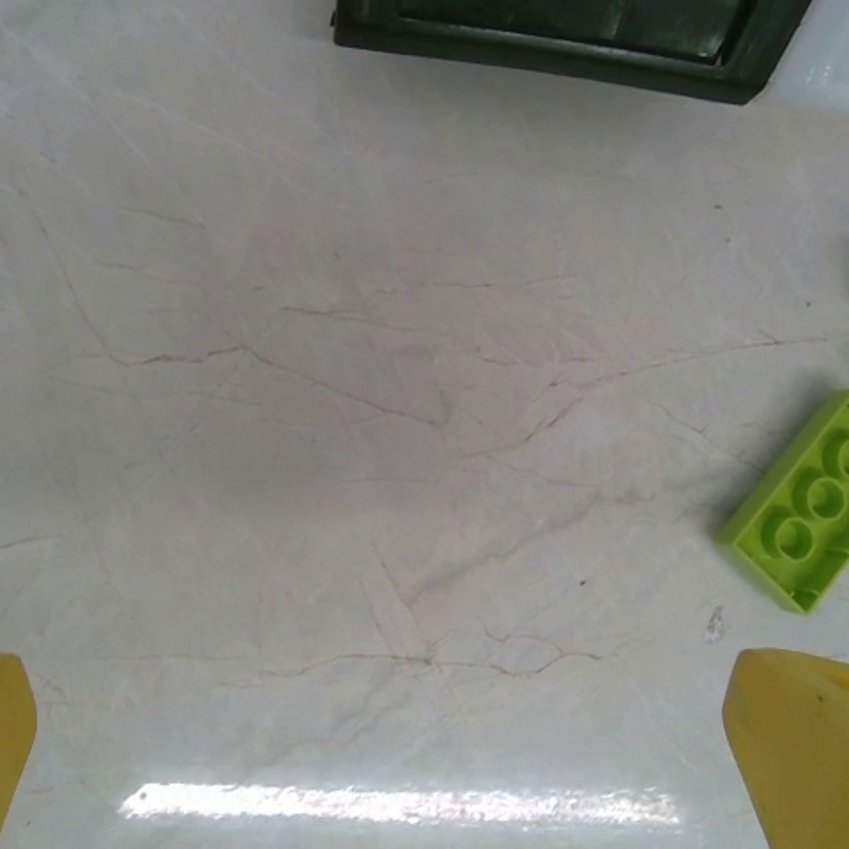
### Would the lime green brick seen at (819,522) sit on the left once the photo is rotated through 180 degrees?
yes

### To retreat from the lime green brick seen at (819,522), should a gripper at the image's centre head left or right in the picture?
left

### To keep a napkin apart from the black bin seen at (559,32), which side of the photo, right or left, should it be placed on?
left

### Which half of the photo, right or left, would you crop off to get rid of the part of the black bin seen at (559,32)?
right

